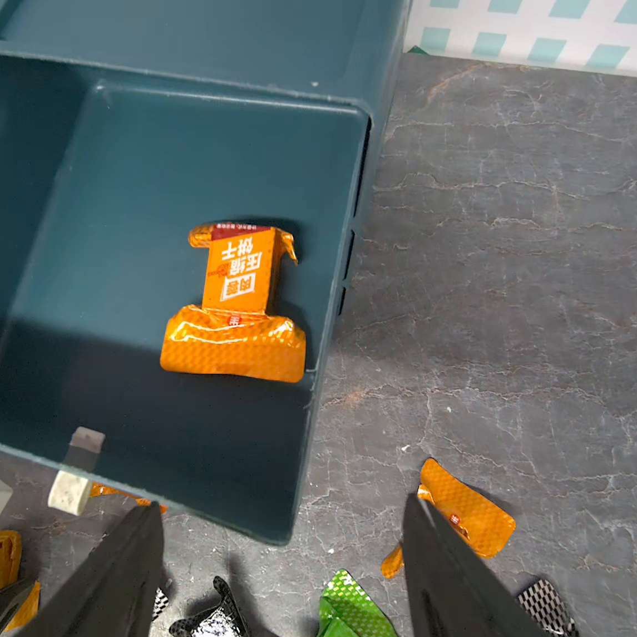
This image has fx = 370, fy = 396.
- Which side is the drawer at (121, 232) on compared to the orange cookie at (236, 306) in the image, right or left?
= left
- would the gripper's fingertips end up beyond the drawer at (121, 232) after going 90 millimetres forward? Return a boolean.
= false
